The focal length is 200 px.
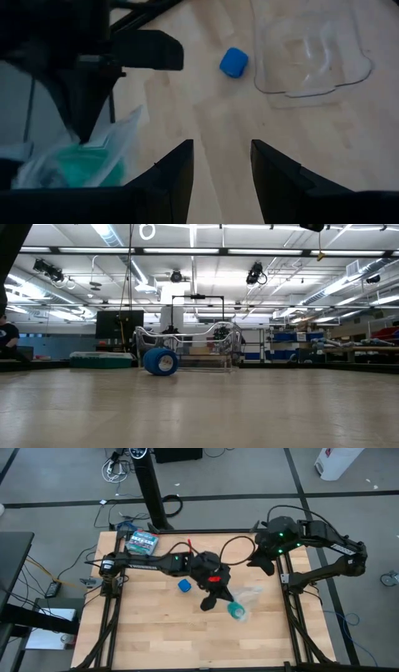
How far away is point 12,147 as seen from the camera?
99.2cm

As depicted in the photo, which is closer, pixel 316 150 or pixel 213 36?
pixel 316 150

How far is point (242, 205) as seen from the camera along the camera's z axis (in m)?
0.391

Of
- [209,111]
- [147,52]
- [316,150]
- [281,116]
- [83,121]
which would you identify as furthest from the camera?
[209,111]

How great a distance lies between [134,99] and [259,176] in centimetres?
56.6

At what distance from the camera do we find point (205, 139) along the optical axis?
46.9 centimetres

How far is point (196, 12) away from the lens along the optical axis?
0.616 meters

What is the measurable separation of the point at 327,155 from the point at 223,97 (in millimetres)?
246

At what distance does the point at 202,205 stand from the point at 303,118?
27.3cm

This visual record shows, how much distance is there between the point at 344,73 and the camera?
394 mm

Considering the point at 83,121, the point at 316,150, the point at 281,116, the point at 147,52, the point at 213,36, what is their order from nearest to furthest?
1. the point at 147,52
2. the point at 83,121
3. the point at 316,150
4. the point at 281,116
5. the point at 213,36

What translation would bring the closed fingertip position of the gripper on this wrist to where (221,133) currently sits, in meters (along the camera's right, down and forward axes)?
(0.036, 0.028, 0.349)

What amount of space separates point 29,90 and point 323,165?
10.319 ft

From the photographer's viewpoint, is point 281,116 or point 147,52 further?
point 281,116

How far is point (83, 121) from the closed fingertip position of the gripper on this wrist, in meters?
0.139

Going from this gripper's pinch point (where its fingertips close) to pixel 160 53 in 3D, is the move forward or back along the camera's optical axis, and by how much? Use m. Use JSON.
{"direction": "forward", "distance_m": 0.035}

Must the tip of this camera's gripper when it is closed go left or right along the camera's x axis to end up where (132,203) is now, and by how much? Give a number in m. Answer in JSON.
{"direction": "left", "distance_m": 0.023}

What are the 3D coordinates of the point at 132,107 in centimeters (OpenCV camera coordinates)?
(-20.5, -1.5, 59.8)

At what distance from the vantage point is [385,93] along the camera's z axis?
35.6 centimetres

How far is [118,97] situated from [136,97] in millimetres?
77

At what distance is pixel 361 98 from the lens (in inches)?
14.53

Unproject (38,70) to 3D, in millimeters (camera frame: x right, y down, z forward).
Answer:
(-134, -35, 165)

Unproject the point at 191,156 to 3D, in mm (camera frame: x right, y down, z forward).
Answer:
(-4, 20, 91)

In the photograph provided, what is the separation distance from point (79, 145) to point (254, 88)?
0.369 meters

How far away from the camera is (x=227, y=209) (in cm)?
40.1

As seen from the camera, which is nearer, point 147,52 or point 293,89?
point 147,52

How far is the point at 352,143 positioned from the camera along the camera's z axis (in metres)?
0.352
